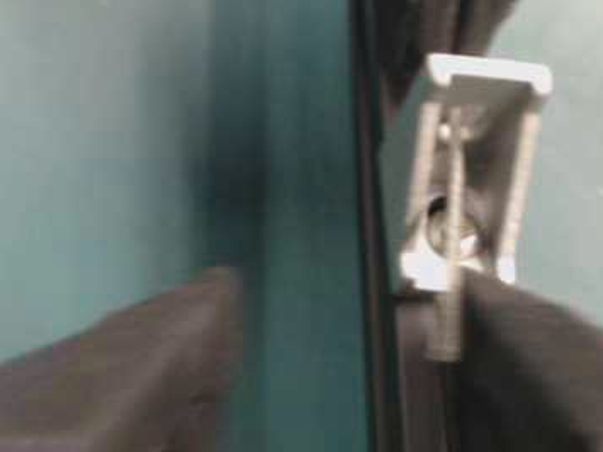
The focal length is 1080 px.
camera range to the surface at 520,355: 9.1 cm
deeper object, the surface at 546,140 vs the surface at 228,342: The surface at 546,140
depth reading for the surface at 413,381: 12.7 cm
3D distance between the surface at 413,381 and the surface at 473,17: 6.1 cm
range to the surface at 473,17: 16.1 cm
